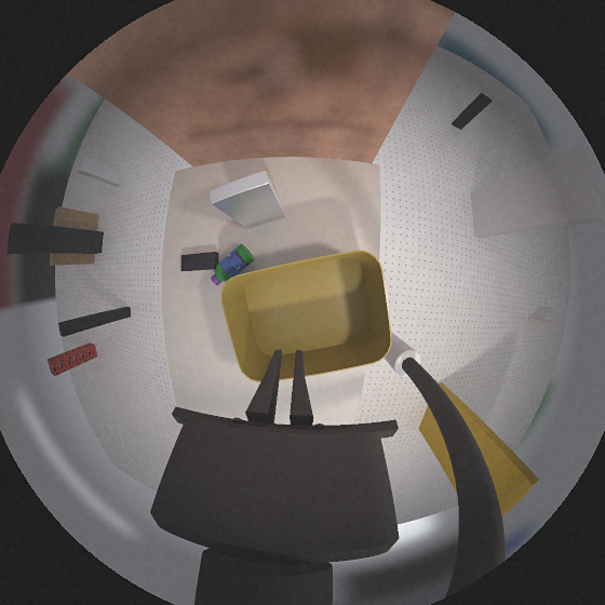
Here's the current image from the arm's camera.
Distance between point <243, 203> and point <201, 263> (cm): 25
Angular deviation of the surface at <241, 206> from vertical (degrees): 0
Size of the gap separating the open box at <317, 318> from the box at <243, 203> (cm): 13
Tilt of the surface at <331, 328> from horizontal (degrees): 0
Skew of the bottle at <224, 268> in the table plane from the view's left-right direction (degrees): 37
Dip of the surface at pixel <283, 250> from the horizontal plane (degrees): 0
